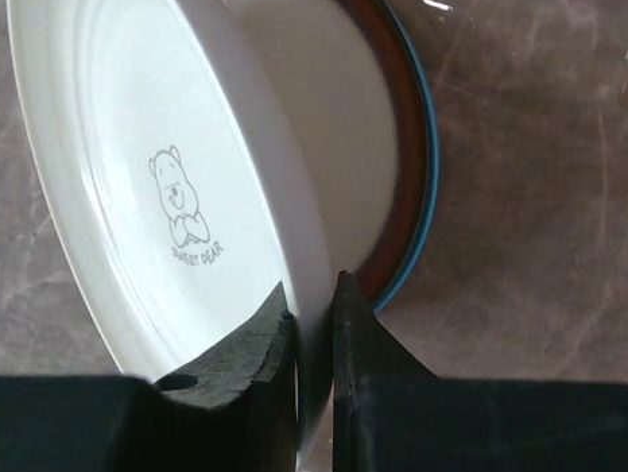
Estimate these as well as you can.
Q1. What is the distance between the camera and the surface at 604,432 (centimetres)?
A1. Maybe 3 centimetres.

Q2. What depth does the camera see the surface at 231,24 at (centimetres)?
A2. Somewhere near 11 centimetres.

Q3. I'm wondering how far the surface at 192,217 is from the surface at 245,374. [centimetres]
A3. That's roughly 12 centimetres.

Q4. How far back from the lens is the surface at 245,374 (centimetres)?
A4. Its depth is about 8 centimetres.

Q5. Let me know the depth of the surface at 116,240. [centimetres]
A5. Looks like 24 centimetres.

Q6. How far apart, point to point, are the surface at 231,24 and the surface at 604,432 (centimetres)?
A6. It comes to 11 centimetres.

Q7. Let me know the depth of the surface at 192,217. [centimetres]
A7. Looks like 19 centimetres.

